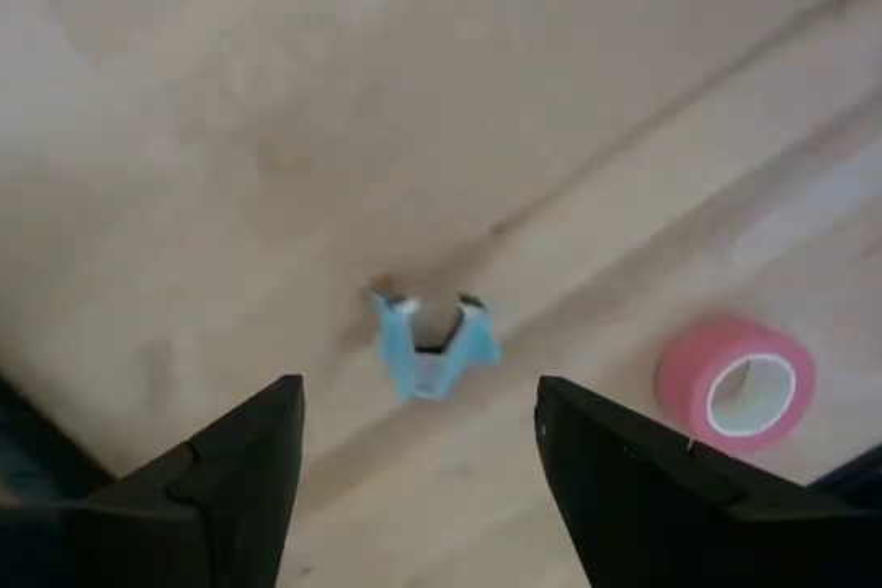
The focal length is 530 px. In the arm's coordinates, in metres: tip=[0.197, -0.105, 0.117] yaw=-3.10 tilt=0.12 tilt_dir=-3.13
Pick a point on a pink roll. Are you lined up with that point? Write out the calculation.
Pink roll: at (742, 415)
Going straight down, the gripper lands at: (357, 242)
Offset right in the image ≈ 0.175 m
Offset up in the image ≈ -0.080 m
Image right, in the arm's axes = (cos(yaw), sin(yaw)) = (cos(-3.10), sin(-3.10)) = (-0.999, -0.042)
Image up, in the arm's axes = (-sin(yaw), cos(yaw)) = (0.042, -0.999)
Move = offset right × image right + offset up × image up = 0.175 × (-0.999, -0.042) + (-0.080) × (0.042, -0.999) = (-0.178, 0.073) m
Target = tip + move = (0.197, -0.105) + (-0.178, 0.073) = (0.019, -0.032) m
Length of the move = √((-0.178)² + 0.073²) = 0.192 m
Lined up (within 0.02 m)? 0.192 ≥ 0.02, so no
